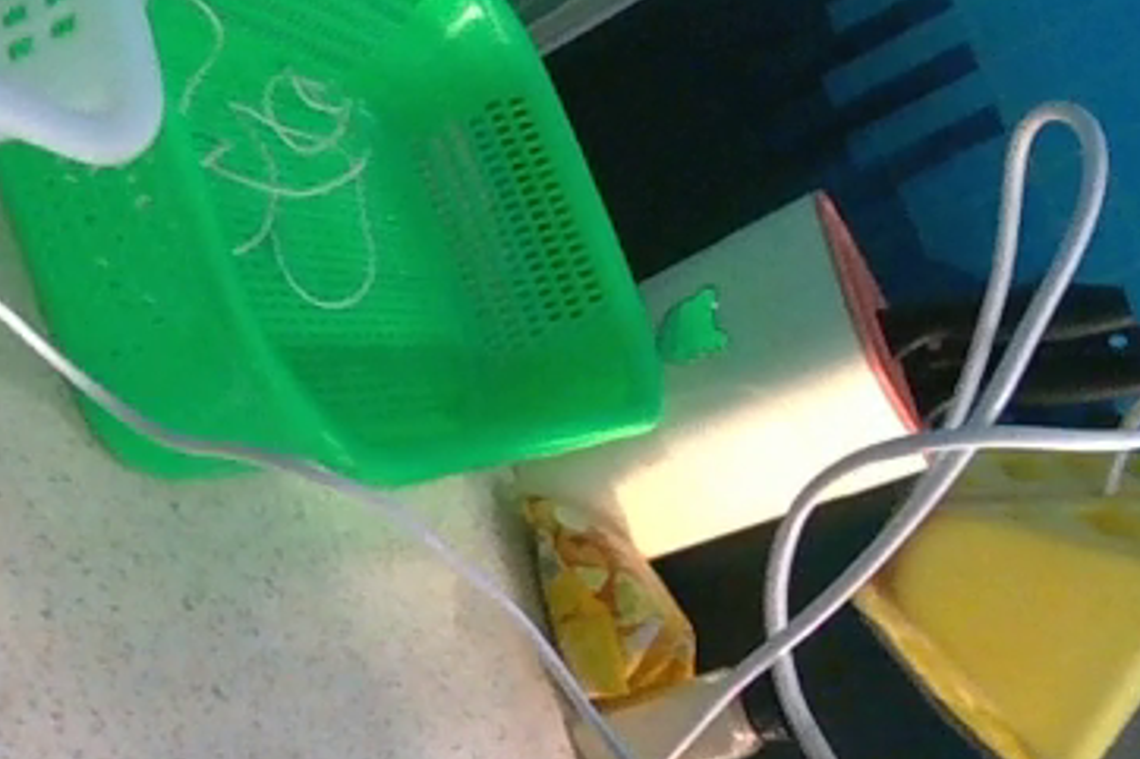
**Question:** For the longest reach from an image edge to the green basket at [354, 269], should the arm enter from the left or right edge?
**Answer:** right

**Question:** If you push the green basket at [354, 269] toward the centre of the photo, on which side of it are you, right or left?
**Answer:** left

